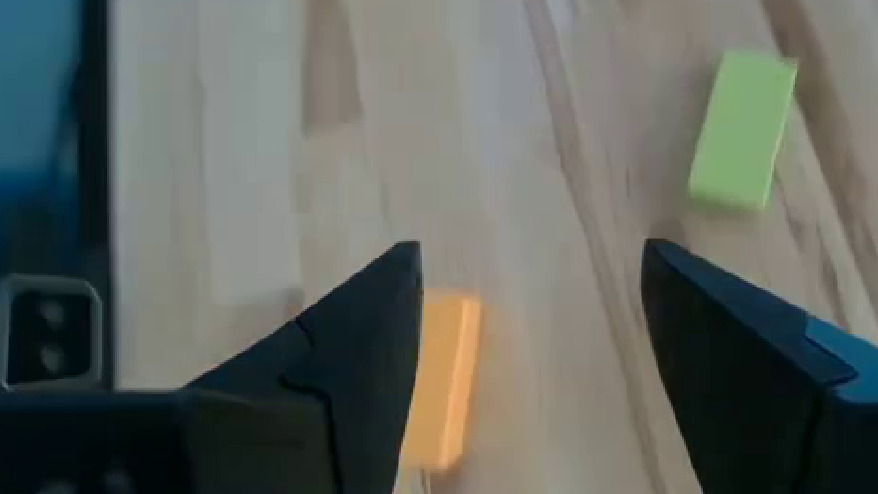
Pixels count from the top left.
Prompt: Looking at the image, is the yellow-green block at pixel (743, 129) situated on the gripper's left or right?
Response: right

Prompt: Sideways and up-down adjustment to point the claw at the orange block at pixel (439, 376) in cm? Digits only. Use signs: + is left and up.
Response: (2.6, -9.2)

Prompt: Advance the TCP 25 cm along its approach direction: would it remain short of the yellow-green block at pixel (743, 129)? Yes or no?
Response: No.

Prompt: Ignoring left-right and up-down, how far ahead of the fingers along the tool axis is the orange block at pixel (439, 376) in cm? Digits only.
Response: 8.2

